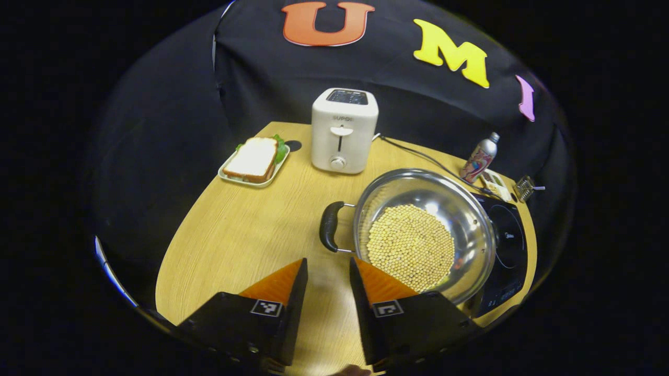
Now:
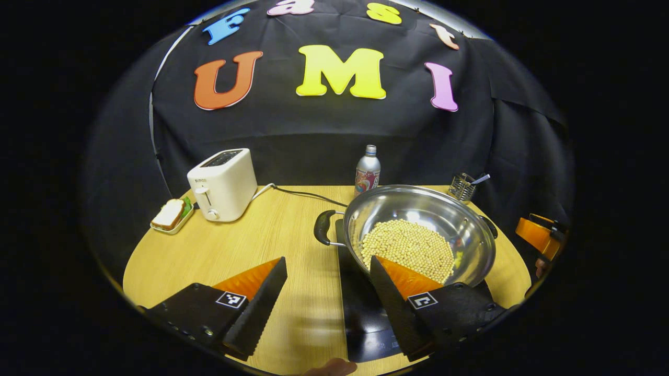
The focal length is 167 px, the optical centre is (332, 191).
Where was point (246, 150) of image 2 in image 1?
[370, 94]
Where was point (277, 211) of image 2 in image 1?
hidden
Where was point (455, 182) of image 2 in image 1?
[522, 181]
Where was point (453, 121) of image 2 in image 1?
[526, 127]
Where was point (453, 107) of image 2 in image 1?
[532, 118]
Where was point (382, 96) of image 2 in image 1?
[486, 86]
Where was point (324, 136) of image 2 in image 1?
[434, 102]
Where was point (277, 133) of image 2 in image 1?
[389, 85]
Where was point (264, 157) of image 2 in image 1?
hidden
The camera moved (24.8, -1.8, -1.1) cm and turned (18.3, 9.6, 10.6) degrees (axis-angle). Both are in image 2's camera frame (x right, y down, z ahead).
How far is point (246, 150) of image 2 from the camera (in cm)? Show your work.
Same point in image 1: (370, 94)
Lens distortion: too large to triangulate
Estimated depth: about 44.4 cm
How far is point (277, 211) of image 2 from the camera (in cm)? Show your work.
Same point in image 1: hidden, so can't triangulate
Estimated depth: about 43.0 cm
